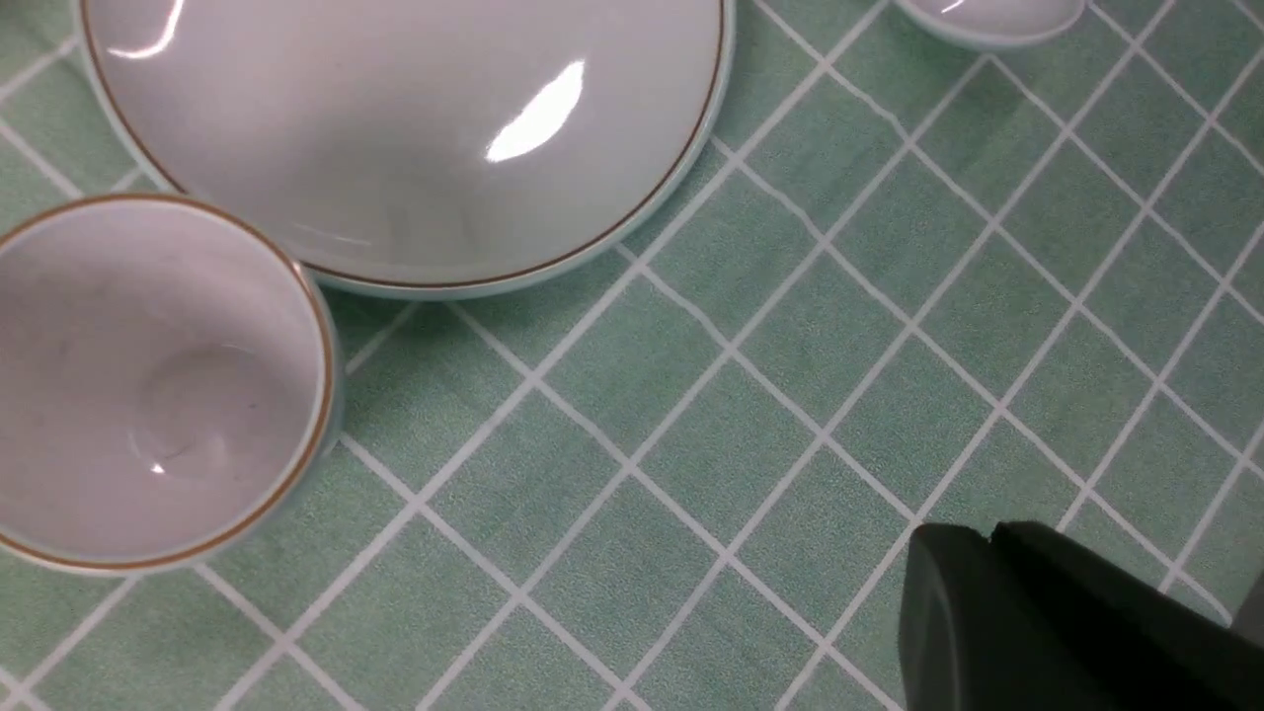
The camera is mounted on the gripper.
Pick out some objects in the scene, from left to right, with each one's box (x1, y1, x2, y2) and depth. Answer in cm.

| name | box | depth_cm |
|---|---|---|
| small white dish | [0, 196, 342, 575] | 23.4 |
| white plate | [77, 0, 735, 299] | 25.4 |

